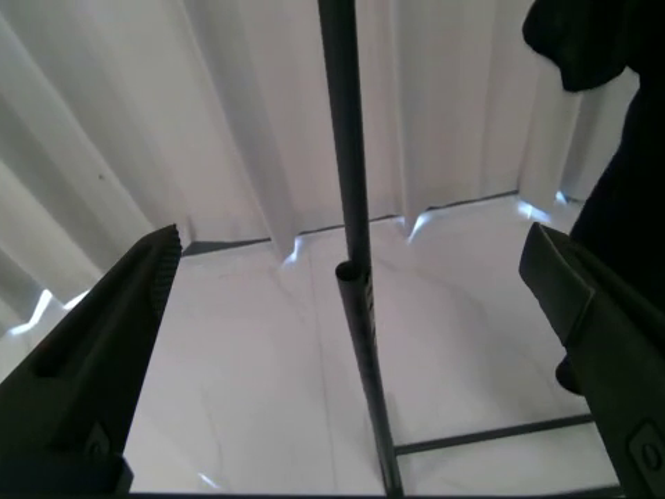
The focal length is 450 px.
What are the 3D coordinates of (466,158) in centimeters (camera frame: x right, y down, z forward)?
(39.7, -27.0, 136.1)

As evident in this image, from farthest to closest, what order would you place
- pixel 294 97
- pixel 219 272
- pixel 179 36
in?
1. pixel 219 272
2. pixel 294 97
3. pixel 179 36

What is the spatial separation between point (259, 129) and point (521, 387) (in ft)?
2.961

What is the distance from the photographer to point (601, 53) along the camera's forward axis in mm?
374

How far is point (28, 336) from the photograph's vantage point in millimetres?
1334

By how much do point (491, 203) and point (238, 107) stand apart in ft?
2.731

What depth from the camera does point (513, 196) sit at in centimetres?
144.4

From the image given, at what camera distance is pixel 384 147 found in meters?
1.266

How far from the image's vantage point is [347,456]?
101.0 cm

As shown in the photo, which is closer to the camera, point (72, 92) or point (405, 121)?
point (72, 92)

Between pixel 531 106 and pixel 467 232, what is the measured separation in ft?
1.280

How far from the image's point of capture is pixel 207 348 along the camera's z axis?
48.90 inches

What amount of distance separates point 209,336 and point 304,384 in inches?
12.62

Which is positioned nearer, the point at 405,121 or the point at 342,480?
the point at 342,480

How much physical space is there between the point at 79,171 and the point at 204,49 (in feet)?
1.659

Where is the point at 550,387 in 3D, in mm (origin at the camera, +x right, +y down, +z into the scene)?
(501, 318, 1050)

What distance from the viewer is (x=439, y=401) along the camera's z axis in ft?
3.489

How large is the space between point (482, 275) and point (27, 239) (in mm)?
1280

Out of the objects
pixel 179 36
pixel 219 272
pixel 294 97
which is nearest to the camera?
pixel 179 36

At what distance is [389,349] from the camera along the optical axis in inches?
45.91

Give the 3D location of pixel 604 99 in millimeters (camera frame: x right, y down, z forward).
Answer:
(693, -384, 1170)

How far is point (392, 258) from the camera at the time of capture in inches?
53.68
